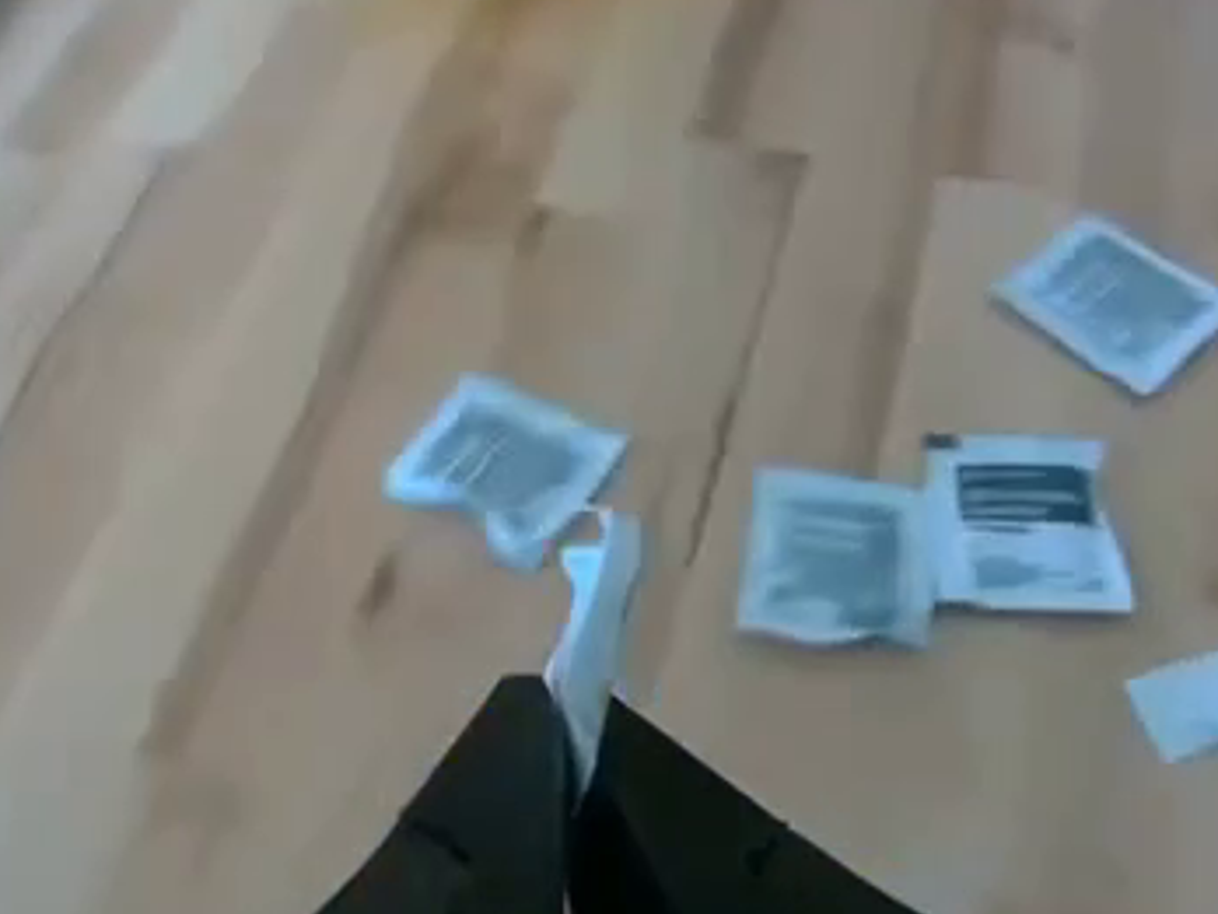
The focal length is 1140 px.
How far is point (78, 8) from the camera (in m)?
0.483
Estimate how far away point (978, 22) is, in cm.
41.5
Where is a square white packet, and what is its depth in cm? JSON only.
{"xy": [1100, 292], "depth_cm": 35.0}
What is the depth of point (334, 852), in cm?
29.3
